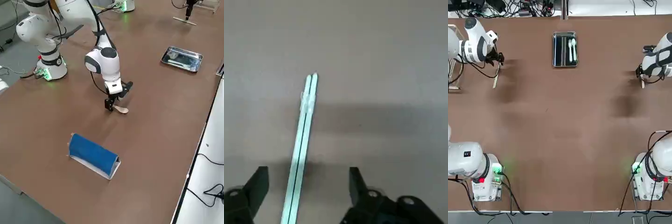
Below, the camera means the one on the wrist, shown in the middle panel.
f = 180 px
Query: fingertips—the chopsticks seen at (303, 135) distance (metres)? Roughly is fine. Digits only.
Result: 0.04
